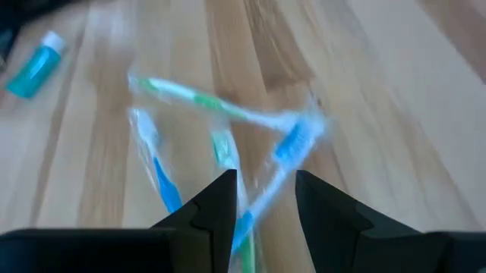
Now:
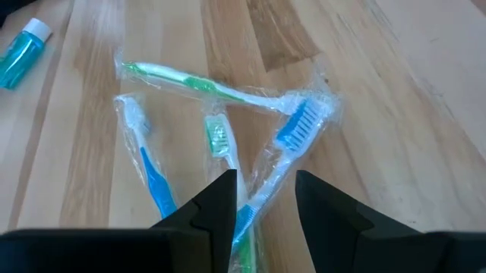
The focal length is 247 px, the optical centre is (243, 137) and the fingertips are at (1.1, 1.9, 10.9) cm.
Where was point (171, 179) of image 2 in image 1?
[180, 186]
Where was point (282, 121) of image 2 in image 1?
[280, 138]
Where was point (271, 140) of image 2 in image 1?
[270, 155]
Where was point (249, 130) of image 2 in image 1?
[250, 145]
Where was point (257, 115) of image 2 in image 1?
[257, 131]
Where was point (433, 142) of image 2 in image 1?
[409, 161]
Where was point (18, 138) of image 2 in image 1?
[35, 144]
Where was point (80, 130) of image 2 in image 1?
[94, 139]
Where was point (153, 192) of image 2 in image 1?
[164, 198]
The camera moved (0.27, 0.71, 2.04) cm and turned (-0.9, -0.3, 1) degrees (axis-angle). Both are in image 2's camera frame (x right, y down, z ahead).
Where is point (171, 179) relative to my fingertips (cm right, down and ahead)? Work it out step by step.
Match in image 1: (180, 186)
Lens distortion: small
Corrected for the turn = (180, 186) rotated by (0.9, 0.3, -1) degrees = (182, 183)
Shift in x = 182 − 171 = 11 px
Pixels from centre = 182 − 243 = -61 px
Depth = (focal length × move right − pixels from centre × move ahead) ÷ shift = (247 × 0.27 − (-61) × 2.04) ÷ 11 = (66.69 − (-124.44)) ÷ 11 = 191.13 ÷ 11 = 17.4 cm
Right of the camera = (x − centre x) × depth ÷ focal length = (171 − 243) × 17.4 ÷ 247 = -5.1 cm
Down from the camera = (y − centre y) × depth ÷ focal length = (179 − 137) × 17.4 ÷ 247 = 3.0 cm
Offset = (right, down, depth) − fingertips = (-5.1, 3.0, 17.4) − (1.1, 1.9, 10.9) = (-6.2, 1.1, 6.5) cm
Between the fingers? no
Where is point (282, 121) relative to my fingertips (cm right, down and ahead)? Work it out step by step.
Match in image 1: (280, 138)
Lens distortion: small
Corrected for the turn = (280, 138) rotated by (0.9, 0.3, -1) degrees = (281, 133)
Shift in y = 133 − 121 = 12 px
Pixels from centre = 133 − 137 = -4 px
Depth = (focal length × move down − pixels from centre × move ahead) ÷ shift = (247 × 0.71 − (-4) × 2.04) ÷ 12 = (175.37 − (-8.16)) ÷ 12 = 183.53 ÷ 12 = 15.3 cm
Right of the camera = (x − centre x) × depth ÷ focal length = (282 − 243) × 15.3 ÷ 247 = 2.4 cm
Down from the camera = (y − centre y) × depth ÷ focal length = (121 − 137) × 15.3 ÷ 247 = -1.0 cm
Offset = (right, down, depth) − fingertips = (2.4, -1.0, 15.3) − (1.1, 1.9, 10.9) = (1.3, -2.9, 4.4) cm
Between the fingers? no
